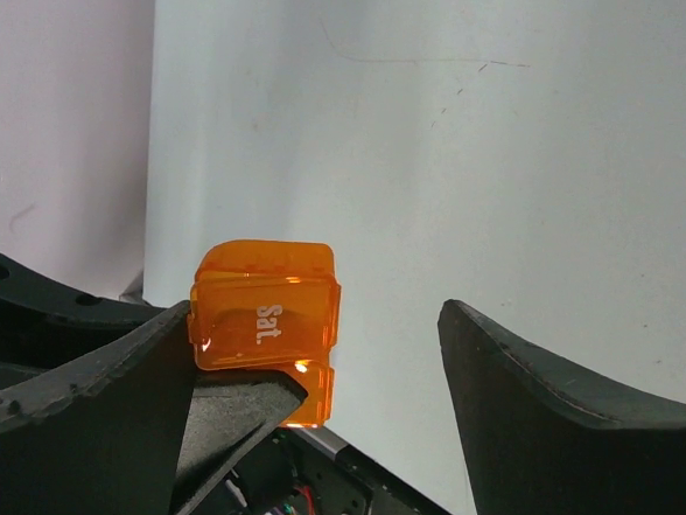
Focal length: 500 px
Prompt: What is the true 3D distance from the point at <62, 348> to the point at <505, 134>? Tell me briefly.
Response: Approximately 10.2 inches.

Prompt: Is the point at <333, 148> at less than 7 inches from the camera? (yes/no)
Response: No.

Prompt: What's the z-distance of the point at <505, 134> from the camera? Tell me briefly.
Response: I'd estimate 12.0 inches.

Prompt: How far off is the point at <673, 345> from whoever took this picture? Tell me briefly.
Response: The camera is 10.5 inches from the point at <673, 345>.

Prompt: distance from camera to the point at <74, 450>? Tell me briefly.
Response: Somewhere near 2.9 inches.

Prompt: Taking depth into account, what's the distance between the point at <333, 148> and the point at <202, 119>? Tell me briefly.
Response: approx 6.5 inches

